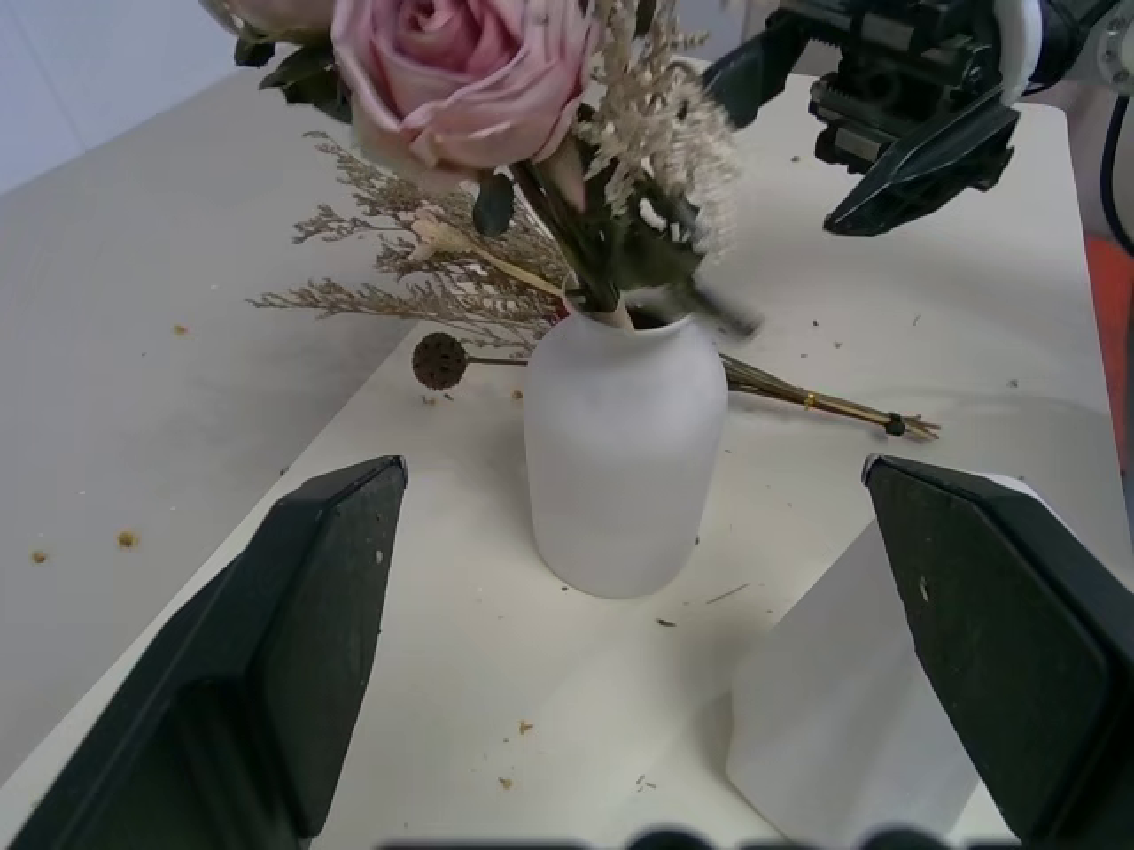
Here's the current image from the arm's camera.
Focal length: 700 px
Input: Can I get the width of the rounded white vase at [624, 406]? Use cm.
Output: About 6.7 centimeters across.
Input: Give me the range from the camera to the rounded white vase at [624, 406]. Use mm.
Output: Roughly 222 millimeters.
